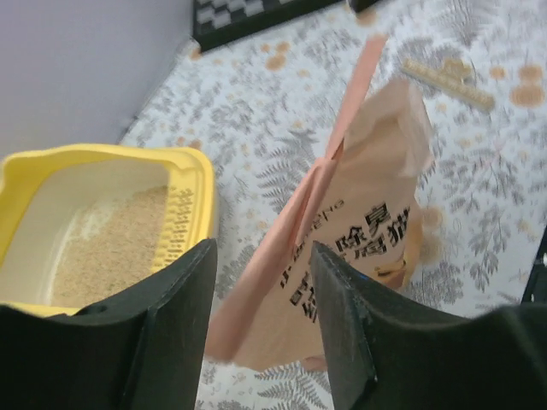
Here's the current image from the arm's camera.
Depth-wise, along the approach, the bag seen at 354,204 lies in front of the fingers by 0.06m.
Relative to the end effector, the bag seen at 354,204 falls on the right.
